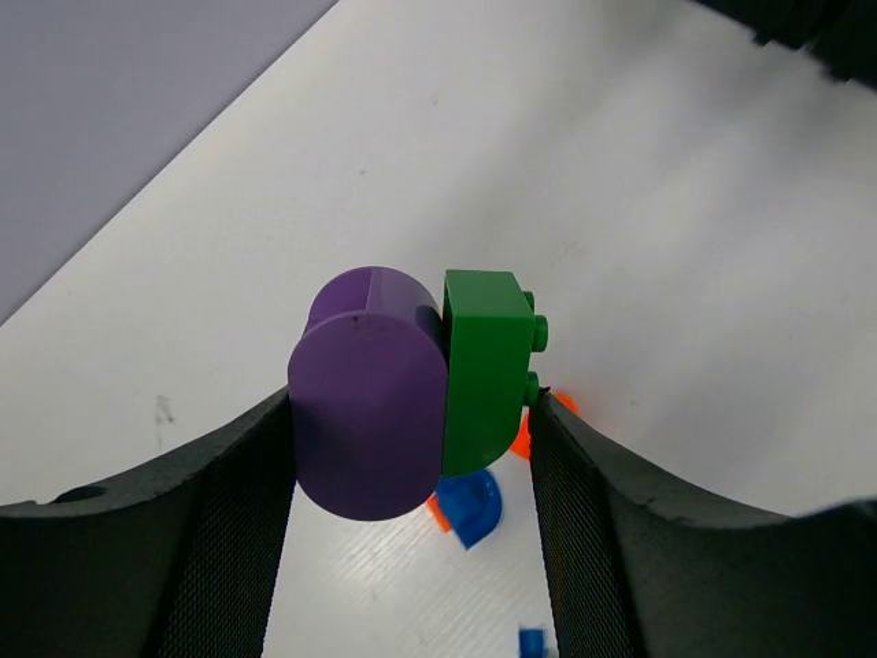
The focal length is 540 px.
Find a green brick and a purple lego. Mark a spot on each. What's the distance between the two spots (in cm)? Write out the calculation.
Green brick: pixel (495, 329), depth ≈ 12.4 cm
Purple lego: pixel (366, 373), depth ≈ 12.6 cm
Offset in the image plane ≈ 3.2 cm
Depth offset = 12.6 - 12.4 = 0.2 cm
Distance = √(offset in the image plane² + depth offset²) = √(3.2² + 0.2²) = 3.2 cm
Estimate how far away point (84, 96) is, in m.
0.382
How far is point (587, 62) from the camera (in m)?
0.419
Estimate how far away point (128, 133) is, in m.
0.424
